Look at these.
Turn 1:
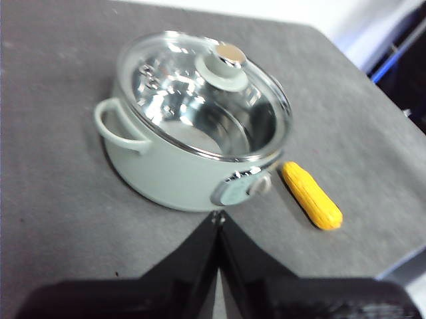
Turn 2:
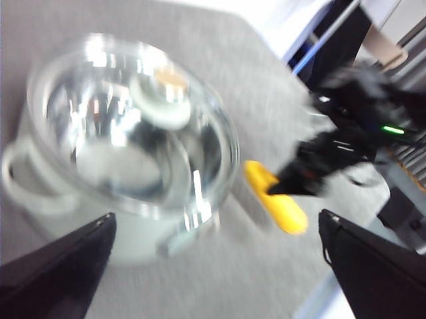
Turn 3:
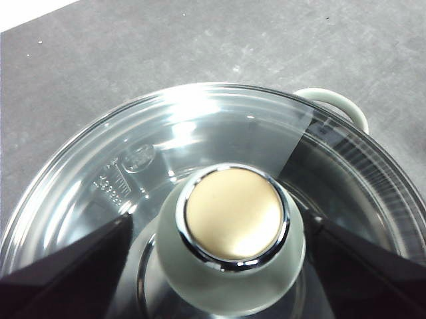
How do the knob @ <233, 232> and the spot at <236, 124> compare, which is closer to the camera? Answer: The knob @ <233, 232>.
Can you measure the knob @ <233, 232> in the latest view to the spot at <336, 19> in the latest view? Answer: 47.3 cm.
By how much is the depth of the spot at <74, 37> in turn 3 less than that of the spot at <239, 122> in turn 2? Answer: 23.5 cm.
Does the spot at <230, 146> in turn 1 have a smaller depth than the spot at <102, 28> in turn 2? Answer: Yes.
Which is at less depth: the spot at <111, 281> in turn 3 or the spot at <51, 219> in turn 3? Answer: The spot at <111, 281> in turn 3.
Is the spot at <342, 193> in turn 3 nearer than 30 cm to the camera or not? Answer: Yes.
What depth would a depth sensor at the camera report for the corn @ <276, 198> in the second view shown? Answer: 47.5 cm.
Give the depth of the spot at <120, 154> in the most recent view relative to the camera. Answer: 21.0 cm.
